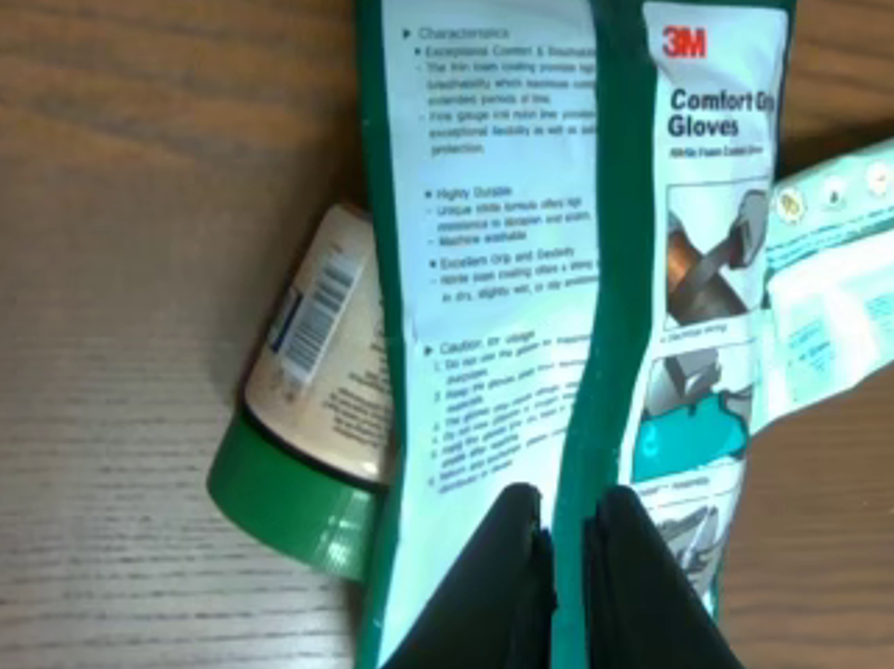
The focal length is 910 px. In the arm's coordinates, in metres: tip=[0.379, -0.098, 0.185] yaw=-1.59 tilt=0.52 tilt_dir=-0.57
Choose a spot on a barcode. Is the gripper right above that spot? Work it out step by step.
Barcode: at (313, 327)
Going straight down, the gripper lands at: (413, 361)
Error right in the image ≈ -0.020 m
Error up in the image ≈ 0.004 m
Image right, in the arm's axes = (cos(yaw), sin(yaw)) = (cos(-1.59), sin(-1.59)) = (-0.019, -1.000)
Image up, in the arm's axes = (-sin(yaw), cos(yaw)) = (1.000, -0.019)
Move = error right × image right + error up × image up = -0.020 × (-0.019, -1.000) + 0.004 × (1.000, -0.019) = (0.004, 0.020) m
New position = tip + move = (0.379, -0.098) + (0.004, 0.020) = (0.383, -0.078) m
Distance to move = √(0.004² + 0.020²) = 0.02040 m
Lined up (within 0.02 m)? 0.02040 ≥ 0.02, so no
